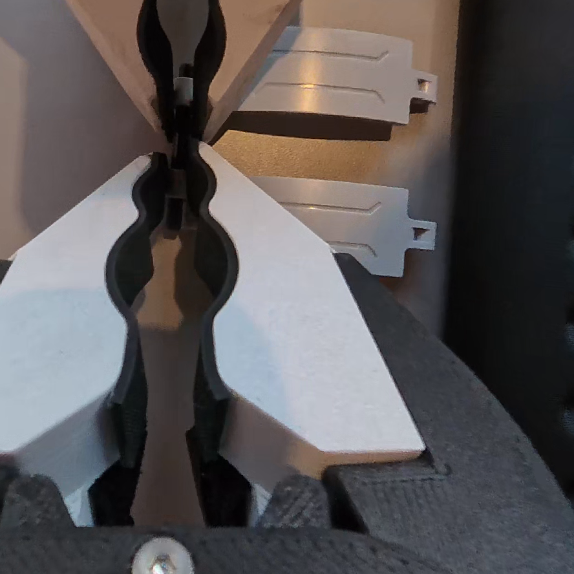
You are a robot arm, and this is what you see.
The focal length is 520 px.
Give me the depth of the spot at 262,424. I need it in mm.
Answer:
Around 72 millimeters
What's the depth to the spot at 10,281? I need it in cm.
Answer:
Around 8 centimeters
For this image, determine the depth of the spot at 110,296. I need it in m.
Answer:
Around 0.08 meters
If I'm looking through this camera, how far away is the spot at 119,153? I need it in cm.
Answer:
Around 15 centimeters
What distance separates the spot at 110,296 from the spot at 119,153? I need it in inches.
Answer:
Around 3 inches
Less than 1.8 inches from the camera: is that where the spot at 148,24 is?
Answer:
Nope
